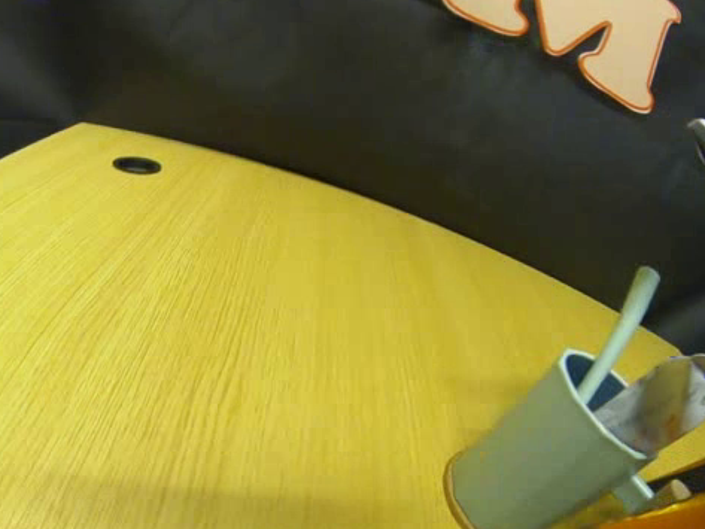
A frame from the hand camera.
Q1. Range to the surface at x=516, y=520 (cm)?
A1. about 21.5cm

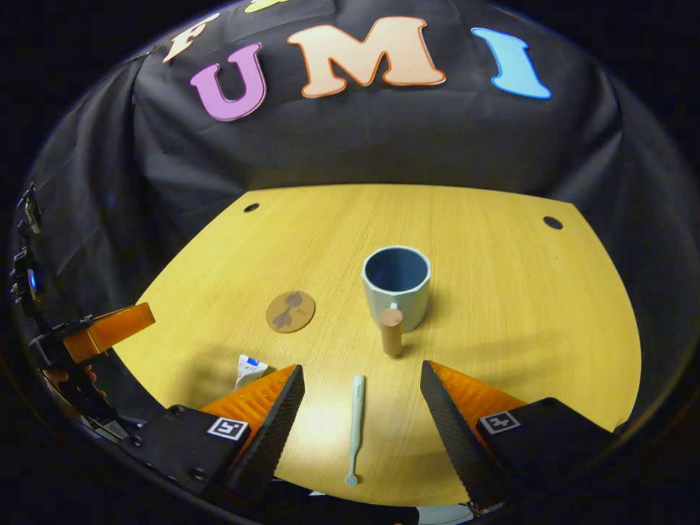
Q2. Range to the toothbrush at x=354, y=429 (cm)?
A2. about 20.2cm

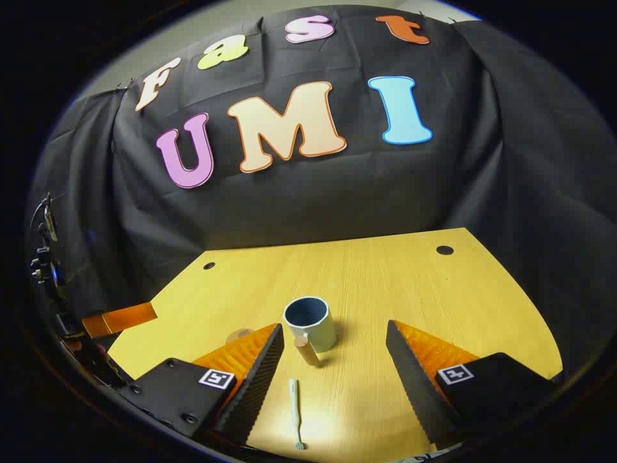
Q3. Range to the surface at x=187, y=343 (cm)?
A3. about 37.1cm

